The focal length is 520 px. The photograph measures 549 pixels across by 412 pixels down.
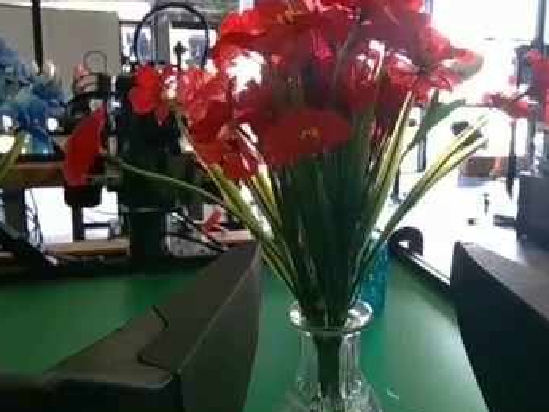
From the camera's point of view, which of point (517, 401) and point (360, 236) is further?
point (360, 236)

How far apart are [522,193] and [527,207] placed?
114mm

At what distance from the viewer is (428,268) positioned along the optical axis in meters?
0.722

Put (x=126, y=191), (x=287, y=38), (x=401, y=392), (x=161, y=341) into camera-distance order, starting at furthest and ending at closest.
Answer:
(x=126, y=191) > (x=401, y=392) > (x=287, y=38) > (x=161, y=341)

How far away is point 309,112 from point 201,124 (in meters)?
0.051

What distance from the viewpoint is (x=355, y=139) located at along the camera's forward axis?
0.791 ft

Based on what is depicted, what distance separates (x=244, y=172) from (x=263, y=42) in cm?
6.0

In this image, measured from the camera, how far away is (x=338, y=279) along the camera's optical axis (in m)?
0.272

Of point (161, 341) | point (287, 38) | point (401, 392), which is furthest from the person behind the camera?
point (401, 392)

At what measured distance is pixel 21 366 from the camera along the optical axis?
500 mm

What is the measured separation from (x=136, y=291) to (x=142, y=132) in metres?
0.209

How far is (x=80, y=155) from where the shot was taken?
21.96 inches

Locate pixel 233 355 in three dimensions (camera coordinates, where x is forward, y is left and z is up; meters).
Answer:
(0.083, 0.006, -0.023)

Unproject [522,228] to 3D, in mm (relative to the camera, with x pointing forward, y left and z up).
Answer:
(3669, -1829, -165)

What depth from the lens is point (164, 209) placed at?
760mm

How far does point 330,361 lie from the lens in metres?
0.296

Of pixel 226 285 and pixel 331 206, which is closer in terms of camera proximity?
pixel 226 285

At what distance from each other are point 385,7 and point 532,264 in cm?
336.1

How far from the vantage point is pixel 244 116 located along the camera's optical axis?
23.3 cm

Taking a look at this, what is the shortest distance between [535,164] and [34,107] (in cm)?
391.6

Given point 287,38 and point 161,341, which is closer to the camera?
point 161,341

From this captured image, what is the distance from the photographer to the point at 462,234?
364.5cm

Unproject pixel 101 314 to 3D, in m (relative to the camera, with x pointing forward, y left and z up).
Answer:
(0.610, 0.194, -0.121)
